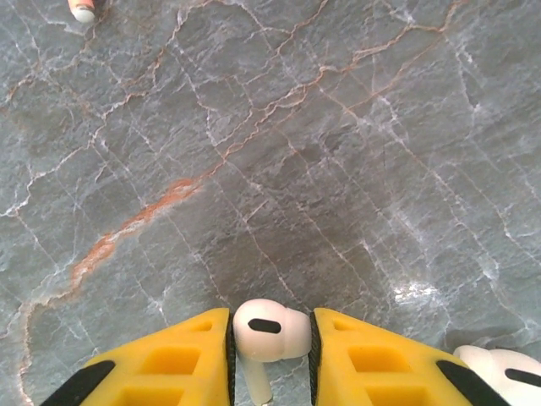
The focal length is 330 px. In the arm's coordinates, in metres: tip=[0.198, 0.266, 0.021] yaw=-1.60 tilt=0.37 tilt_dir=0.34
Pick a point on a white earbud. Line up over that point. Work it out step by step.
White earbud: at (268, 325)
Spot straight below the gripper: (275, 324)
Offset right in the image ~ -0.001 m
Offset up in the image ~ 0.004 m
Image right, in the arm's axes = (cos(yaw), sin(yaw)) = (cos(-1.60), sin(-1.60)) = (-0.029, -1.000)
Image up, in the arm's axes = (-sin(yaw), cos(yaw)) = (1.000, -0.029)
Move = offset right * image right + offset up * image up = -0.001 * (-0.029, -1.000) + 0.004 * (1.000, -0.029) = (0.004, 0.001) m
Target = tip + move = (0.198, 0.266) + (0.004, 0.001) = (0.202, 0.267) m
Length of the move = sqrt(0.004**2 + 0.001**2) = 0.004 m
Already lined up (within 0.02 m)? 0.004 < 0.02, so yes
